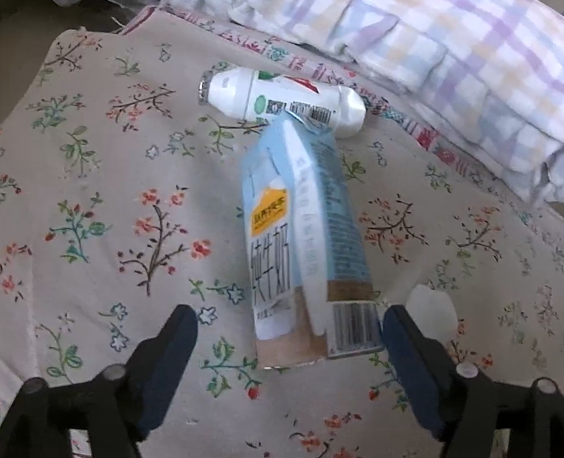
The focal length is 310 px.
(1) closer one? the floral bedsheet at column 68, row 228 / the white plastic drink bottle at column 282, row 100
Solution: The floral bedsheet
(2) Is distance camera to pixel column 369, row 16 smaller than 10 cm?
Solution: No
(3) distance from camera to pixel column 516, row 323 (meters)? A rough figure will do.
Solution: 0.19 m
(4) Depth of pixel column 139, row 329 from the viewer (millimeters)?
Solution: 130 mm
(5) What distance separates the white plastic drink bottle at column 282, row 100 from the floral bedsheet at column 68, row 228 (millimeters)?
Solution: 152 mm
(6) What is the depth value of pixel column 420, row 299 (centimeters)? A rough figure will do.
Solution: 16 cm
